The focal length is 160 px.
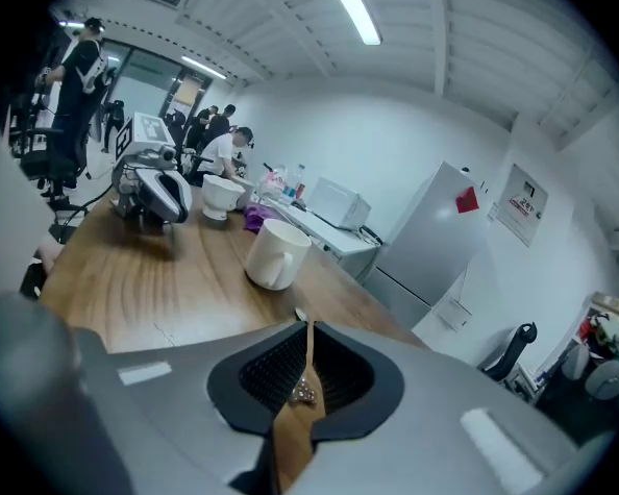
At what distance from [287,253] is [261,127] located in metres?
3.014

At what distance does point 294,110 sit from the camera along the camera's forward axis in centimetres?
190.7

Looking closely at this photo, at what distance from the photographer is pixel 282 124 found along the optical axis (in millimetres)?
2018

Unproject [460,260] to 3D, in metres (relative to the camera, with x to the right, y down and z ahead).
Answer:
(0.896, 0.070, 0.720)

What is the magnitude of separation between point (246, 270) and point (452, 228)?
1.060 meters

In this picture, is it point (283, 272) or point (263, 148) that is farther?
point (263, 148)

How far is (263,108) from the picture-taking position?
2240 millimetres

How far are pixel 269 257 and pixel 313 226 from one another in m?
0.516

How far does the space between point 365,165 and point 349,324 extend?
163.4 cm

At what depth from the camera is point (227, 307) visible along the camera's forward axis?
6.89 inches

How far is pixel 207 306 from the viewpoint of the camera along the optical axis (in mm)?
161

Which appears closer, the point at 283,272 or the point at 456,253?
the point at 283,272

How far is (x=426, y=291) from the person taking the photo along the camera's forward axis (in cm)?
82.5

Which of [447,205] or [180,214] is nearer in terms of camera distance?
[180,214]

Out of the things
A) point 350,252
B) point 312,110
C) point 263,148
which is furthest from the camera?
point 263,148

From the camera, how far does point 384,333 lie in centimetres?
27.1

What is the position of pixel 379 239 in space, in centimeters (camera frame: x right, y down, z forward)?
(65.1, -7.9, 138.3)

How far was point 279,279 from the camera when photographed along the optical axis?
197 millimetres

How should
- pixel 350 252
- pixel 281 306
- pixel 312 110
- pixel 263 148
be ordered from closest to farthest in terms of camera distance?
pixel 281 306
pixel 350 252
pixel 312 110
pixel 263 148

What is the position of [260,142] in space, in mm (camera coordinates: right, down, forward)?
(-818, -1734, 2271)

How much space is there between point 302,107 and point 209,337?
8.849 ft

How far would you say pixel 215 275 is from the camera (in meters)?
0.209

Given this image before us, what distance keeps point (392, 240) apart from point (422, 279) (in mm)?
314
